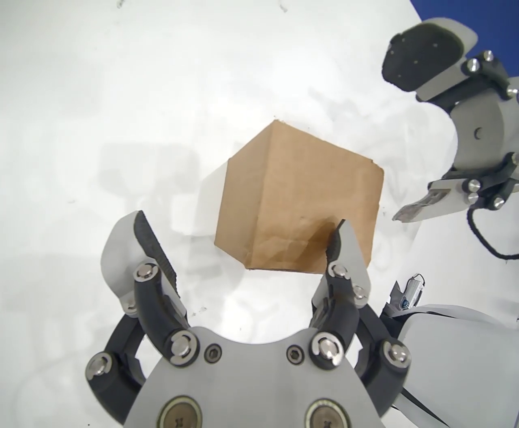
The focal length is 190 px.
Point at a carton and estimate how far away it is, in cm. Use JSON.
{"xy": [299, 202], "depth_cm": 10.9}
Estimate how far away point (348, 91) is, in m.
0.232
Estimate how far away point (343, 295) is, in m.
0.074
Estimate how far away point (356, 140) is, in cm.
24.0
